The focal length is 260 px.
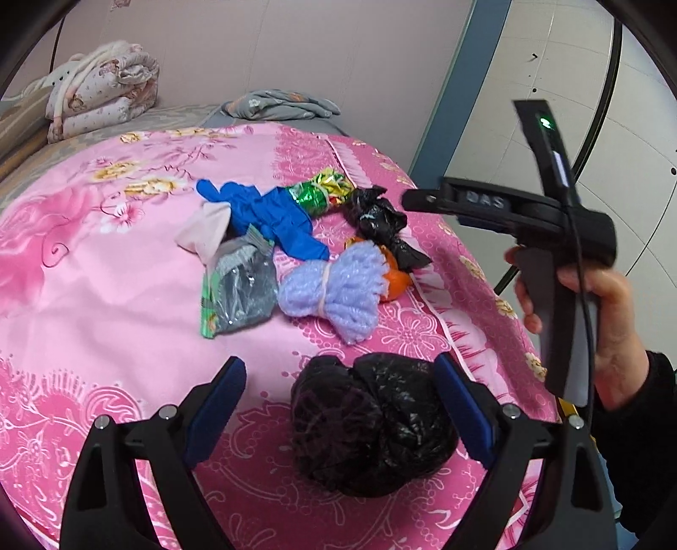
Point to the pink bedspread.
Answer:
[106,296]

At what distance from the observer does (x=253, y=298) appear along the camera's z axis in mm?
157

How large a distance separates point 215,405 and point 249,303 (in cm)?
8.5

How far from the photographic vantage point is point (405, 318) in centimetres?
21.6

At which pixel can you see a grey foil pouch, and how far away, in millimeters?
(241, 292), 156 millimeters

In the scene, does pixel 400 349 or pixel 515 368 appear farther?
pixel 515 368

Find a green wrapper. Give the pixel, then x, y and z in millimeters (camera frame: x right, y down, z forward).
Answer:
[322, 193], at (-18, -107, 280)

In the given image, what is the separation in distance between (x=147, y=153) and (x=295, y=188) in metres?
0.37

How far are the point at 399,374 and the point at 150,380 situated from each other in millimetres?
141

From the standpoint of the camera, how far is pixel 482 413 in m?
0.07

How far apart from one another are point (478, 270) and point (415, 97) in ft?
5.23

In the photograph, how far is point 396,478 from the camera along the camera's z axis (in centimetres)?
8.5

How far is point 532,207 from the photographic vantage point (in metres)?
0.11

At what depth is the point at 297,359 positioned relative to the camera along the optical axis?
0.16 meters

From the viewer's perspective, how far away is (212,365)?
141 millimetres

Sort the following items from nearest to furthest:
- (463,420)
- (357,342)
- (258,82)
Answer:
(463,420) < (357,342) < (258,82)

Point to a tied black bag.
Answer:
(381, 224)

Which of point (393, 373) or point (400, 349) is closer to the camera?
point (393, 373)

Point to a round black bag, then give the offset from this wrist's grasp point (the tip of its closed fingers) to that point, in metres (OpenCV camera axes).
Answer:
[372, 427], offset (0.014, 0.022, -0.036)

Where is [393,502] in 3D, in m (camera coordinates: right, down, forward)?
(0.029, 0.113, 0.100)

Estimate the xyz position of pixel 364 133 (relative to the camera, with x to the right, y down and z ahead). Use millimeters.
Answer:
(168, -1020, 1488)

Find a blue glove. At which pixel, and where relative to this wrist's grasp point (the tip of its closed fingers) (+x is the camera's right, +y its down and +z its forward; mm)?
(275,220), offset (-60, -99, 107)

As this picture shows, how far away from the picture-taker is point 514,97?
757 millimetres
